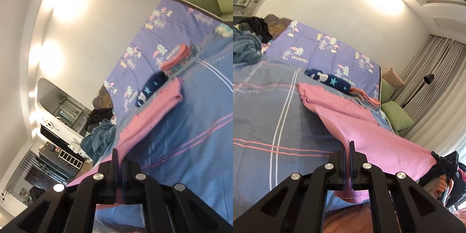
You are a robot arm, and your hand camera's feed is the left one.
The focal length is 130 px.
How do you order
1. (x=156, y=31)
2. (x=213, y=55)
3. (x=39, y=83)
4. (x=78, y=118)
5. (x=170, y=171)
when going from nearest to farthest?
1. (x=170, y=171)
2. (x=213, y=55)
3. (x=156, y=31)
4. (x=39, y=83)
5. (x=78, y=118)

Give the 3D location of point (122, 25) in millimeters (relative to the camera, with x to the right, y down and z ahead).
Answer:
(68, -1149, 1293)

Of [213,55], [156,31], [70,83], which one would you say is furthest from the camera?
[70,83]

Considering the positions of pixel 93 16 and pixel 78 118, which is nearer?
pixel 93 16

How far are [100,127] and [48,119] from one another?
2.678m

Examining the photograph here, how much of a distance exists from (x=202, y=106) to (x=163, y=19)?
1191mm

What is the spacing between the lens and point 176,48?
867 mm

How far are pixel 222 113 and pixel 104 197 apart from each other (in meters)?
0.281

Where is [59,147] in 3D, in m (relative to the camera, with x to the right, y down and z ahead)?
(-2.198, 1.196, 4.461)

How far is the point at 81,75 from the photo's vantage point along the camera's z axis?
6.574 ft

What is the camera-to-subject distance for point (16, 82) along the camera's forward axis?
7.225 ft

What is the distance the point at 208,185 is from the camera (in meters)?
0.145

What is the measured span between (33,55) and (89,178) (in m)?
2.534

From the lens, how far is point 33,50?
66.08 inches

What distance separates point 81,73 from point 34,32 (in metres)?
1.127

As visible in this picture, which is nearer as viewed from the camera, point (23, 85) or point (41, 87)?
point (23, 85)

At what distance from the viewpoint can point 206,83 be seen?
0.311 meters

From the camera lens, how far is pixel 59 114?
417.7 centimetres

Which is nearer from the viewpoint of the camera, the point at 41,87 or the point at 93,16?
the point at 93,16

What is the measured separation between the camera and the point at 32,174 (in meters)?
4.137

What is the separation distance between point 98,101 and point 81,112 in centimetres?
280.9

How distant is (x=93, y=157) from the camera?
1432 millimetres

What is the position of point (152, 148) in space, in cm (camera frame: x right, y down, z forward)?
(10.9, 9.8, 37.2)
